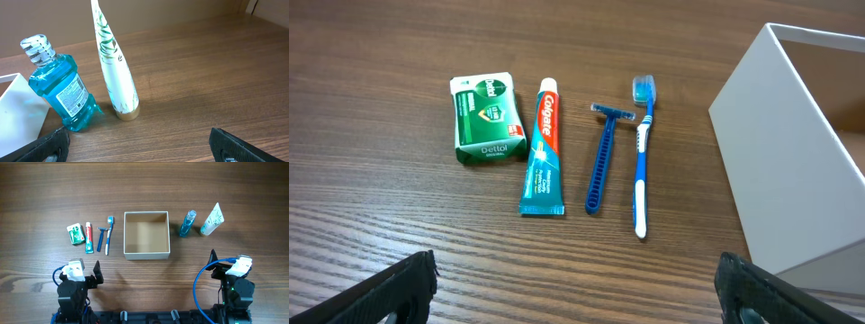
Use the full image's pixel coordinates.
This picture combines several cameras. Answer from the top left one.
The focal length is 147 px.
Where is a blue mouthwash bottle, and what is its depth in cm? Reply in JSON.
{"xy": [61, 85], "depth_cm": 22.0}
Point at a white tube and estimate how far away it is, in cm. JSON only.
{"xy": [113, 67], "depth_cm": 20.6}
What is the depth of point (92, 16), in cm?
53.6
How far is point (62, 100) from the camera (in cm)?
22.9
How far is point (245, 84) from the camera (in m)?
0.316
